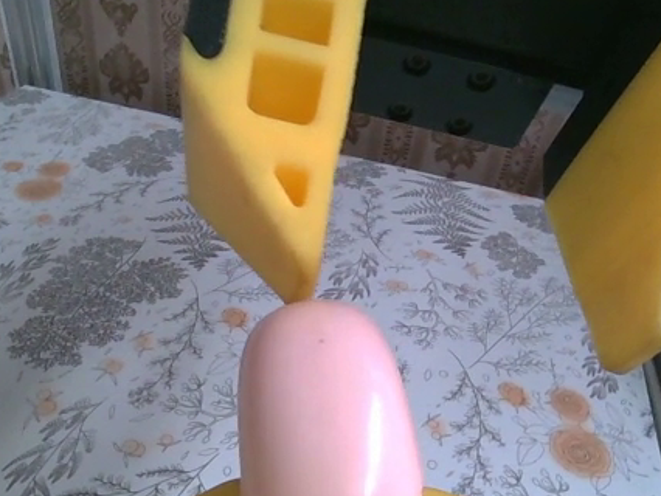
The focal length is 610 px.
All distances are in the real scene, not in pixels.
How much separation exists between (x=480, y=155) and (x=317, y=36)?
642 mm

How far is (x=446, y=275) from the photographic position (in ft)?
1.69

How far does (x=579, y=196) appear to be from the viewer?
0.413ft

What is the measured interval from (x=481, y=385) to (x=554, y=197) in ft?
0.96

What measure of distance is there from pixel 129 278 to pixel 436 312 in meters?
0.24

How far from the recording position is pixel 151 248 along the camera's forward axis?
49.8cm

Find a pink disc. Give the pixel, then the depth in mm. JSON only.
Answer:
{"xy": [329, 453], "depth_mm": 60}

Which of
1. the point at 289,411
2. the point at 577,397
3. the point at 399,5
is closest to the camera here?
the point at 289,411

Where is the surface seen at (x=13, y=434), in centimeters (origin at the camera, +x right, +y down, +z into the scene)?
(-18.0, 10.6, 33.2)

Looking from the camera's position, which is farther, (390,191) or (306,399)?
(390,191)

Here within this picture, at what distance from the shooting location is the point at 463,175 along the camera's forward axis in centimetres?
73.3

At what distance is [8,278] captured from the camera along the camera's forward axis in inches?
17.57

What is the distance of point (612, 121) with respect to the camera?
4.74 inches

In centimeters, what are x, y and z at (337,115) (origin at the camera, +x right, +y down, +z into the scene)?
(0.1, -1.9, 9.0)

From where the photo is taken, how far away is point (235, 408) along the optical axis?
1.205 feet

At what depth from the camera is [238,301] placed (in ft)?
1.49

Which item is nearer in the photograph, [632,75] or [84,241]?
[632,75]

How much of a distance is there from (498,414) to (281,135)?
0.34 meters
